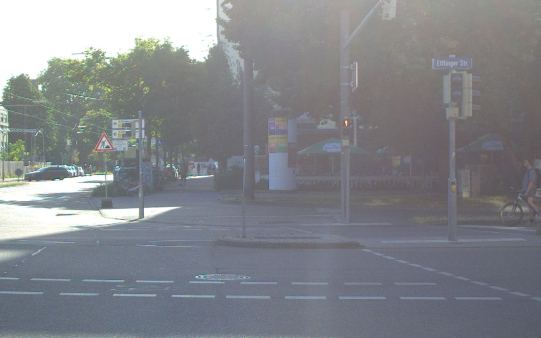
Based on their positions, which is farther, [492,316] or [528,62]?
[528,62]

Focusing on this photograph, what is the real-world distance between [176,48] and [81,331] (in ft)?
210

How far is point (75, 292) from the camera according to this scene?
16688 mm

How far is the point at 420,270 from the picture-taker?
20121mm

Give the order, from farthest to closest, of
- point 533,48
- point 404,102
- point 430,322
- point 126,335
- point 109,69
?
point 109,69 → point 404,102 → point 533,48 → point 430,322 → point 126,335

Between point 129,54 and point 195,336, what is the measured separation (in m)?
66.6

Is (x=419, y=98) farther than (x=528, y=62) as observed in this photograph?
Yes

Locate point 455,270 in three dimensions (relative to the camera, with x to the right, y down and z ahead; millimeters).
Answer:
(2727, 1493, 20074)

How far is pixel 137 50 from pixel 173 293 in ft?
208

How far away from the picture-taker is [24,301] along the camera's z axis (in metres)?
15.5

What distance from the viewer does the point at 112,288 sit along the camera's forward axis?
56.8 feet

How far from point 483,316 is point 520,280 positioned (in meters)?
4.14

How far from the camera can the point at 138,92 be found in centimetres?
7745

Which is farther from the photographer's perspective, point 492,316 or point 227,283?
point 227,283

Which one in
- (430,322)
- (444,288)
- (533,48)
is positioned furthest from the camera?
(533,48)

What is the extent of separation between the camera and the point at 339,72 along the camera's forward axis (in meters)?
46.4

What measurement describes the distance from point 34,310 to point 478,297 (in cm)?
552

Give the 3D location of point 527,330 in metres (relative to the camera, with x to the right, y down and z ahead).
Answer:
(2.58, 1.61, 13.70)

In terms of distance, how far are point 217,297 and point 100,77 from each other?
207 ft

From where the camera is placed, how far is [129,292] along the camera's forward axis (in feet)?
54.9

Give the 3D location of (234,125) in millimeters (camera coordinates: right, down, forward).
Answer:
(-1933, -2343, 72734)

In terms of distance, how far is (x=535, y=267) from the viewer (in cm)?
2059

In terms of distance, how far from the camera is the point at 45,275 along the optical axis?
18860 mm
